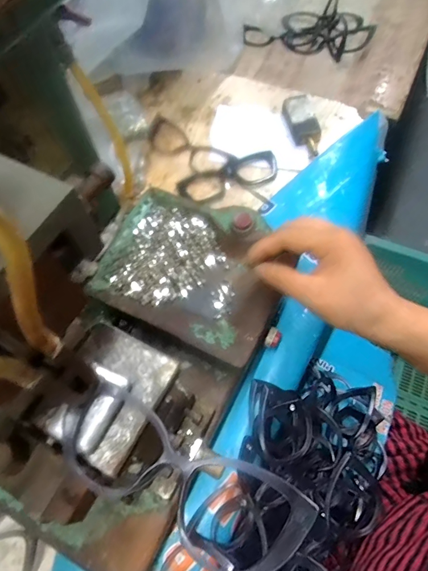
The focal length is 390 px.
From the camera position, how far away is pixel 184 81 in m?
0.740

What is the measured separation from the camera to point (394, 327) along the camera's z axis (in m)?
0.315

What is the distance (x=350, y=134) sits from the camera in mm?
615

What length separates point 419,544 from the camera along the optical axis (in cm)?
28.4

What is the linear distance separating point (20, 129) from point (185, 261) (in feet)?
0.697

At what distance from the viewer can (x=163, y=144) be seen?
0.644m

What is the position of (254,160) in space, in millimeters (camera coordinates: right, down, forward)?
(65, -199, 629)

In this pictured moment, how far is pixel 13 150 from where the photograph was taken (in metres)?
0.268

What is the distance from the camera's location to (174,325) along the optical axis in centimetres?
39.3

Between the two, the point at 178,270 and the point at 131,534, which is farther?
the point at 178,270

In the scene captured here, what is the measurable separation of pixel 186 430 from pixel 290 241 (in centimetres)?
18.9

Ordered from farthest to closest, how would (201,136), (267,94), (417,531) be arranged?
(267,94) > (201,136) > (417,531)

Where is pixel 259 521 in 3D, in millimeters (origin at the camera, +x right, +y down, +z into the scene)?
(40, 206, 343)

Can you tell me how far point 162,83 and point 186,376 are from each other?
22.74 inches

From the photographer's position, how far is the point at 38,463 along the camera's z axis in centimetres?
23.1

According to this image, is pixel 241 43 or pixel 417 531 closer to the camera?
pixel 417 531

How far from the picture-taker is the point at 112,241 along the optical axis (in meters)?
0.443

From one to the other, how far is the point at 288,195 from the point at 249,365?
9.58 inches

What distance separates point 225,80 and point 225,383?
598 millimetres

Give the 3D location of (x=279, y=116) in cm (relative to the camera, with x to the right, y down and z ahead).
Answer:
(11.5, -29.6, 69.0)

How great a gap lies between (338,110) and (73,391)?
714 mm

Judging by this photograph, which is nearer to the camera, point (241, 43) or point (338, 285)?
point (338, 285)

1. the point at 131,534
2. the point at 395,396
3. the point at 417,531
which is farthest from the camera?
the point at 395,396
